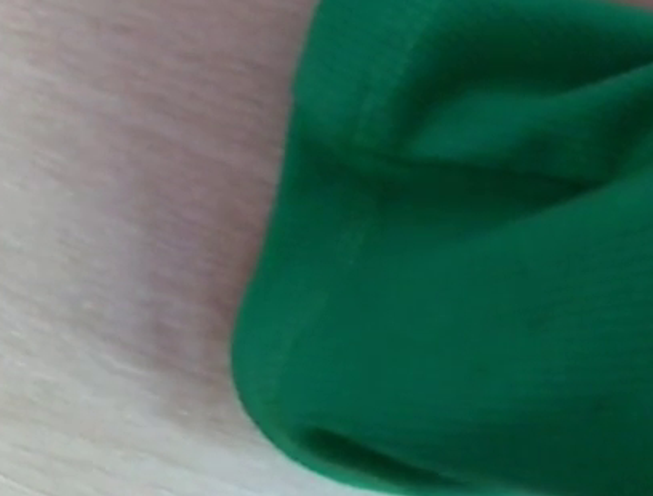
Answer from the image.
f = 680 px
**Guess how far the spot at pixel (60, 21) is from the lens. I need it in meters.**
0.106 m.

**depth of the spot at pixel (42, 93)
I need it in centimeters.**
11.0 cm.

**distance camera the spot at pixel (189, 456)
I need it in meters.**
0.126 m.

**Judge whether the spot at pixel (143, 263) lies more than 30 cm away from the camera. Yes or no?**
No.

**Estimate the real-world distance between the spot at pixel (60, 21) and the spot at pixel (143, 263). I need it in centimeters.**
4.5 cm.

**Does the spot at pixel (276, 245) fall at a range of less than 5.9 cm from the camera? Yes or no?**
No.

